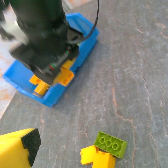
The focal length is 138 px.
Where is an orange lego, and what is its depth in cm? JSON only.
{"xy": [97, 159], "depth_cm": 26.3}
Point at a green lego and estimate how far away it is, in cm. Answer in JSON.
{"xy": [110, 143], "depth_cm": 27.7}
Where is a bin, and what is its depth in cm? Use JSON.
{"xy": [15, 75], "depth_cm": 52.1}
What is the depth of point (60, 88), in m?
0.428
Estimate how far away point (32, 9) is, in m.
0.149
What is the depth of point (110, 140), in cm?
28.0
